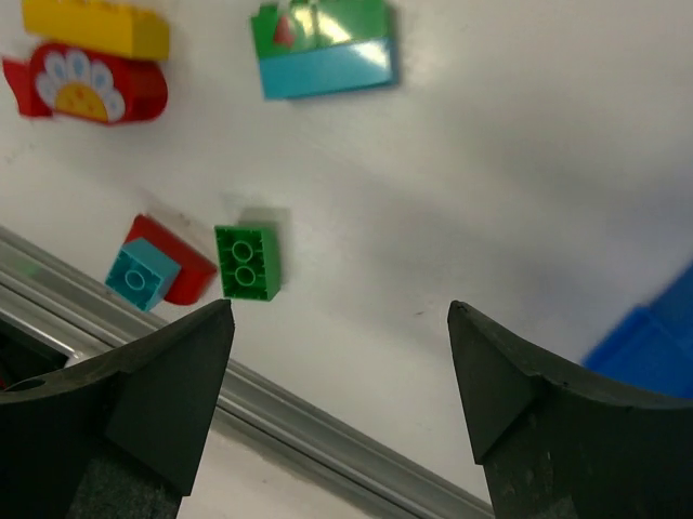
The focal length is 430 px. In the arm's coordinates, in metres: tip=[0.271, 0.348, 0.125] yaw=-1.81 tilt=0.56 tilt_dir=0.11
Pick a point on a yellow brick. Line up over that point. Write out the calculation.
Yellow brick: pixel (119, 29)
Going straight down, the gripper lands at: (387, 225)
Error right in the picture ≈ -0.133 m
Error up in the picture ≈ 0.105 m
Picture right, in the arm's axes = (cos(yaw), sin(yaw)) = (cos(-1.81), sin(-1.81)) = (-0.237, -0.972)
Picture up, in the arm's axes = (-sin(yaw), cos(yaw)) = (0.972, -0.237)
Move = error right × picture right + error up × picture up = -0.133 × (-0.237, -0.972) + 0.105 × (0.972, -0.237) = (0.134, 0.104) m
Target = tip + move = (0.271, 0.348) + (0.134, 0.104) = (0.405, 0.452) m
Distance to move = √(0.134² + 0.104²) = 0.170 m
Lined up to begin with (within 0.02 m)? 0.170 ≥ 0.02, so no
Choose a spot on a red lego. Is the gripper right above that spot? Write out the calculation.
Red lego: pixel (198, 270)
Going straight down, the gripper lands at: (387, 225)
Error right in the picture ≈ -0.118 m
Error up in the picture ≈ -0.032 m
Picture right, in the arm's axes = (cos(yaw), sin(yaw)) = (cos(-1.81), sin(-1.81)) = (-0.237, -0.972)
Picture up, in the arm's axes = (-sin(yaw), cos(yaw)) = (0.972, -0.237)
Move = error right × picture right + error up × picture up = -0.118 × (-0.237, -0.972) + (-0.032) × (0.972, -0.237) = (-0.003, 0.122) m
Target = tip + move = (0.271, 0.348) + (-0.003, 0.122) = (0.268, 0.470) m
Distance to move = √((-0.003)² + 0.122²) = 0.122 m
Lined up (within 0.02 m)? 0.122 ≥ 0.02, so no
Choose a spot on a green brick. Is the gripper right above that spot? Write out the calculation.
Green brick: pixel (249, 249)
Going straight down, the gripper lands at: (387, 225)
Error right in the picture ≈ -0.083 m
Error up in the picture ≈ -0.016 m
Picture right, in the arm's axes = (cos(yaw), sin(yaw)) = (cos(-1.81), sin(-1.81)) = (-0.237, -0.972)
Picture up, in the arm's axes = (-sin(yaw), cos(yaw)) = (0.972, -0.237)
Move = error right × picture right + error up × picture up = -0.083 × (-0.237, -0.972) + (-0.016) × (0.972, -0.237) = (0.004, 0.084) m
Target = tip + move = (0.271, 0.348) + (0.004, 0.084) = (0.275, 0.432) m
Distance to move = √(0.004² + 0.084²) = 0.084 m
Lined up (within 0.02 m)? 0.084 ≥ 0.02, so no
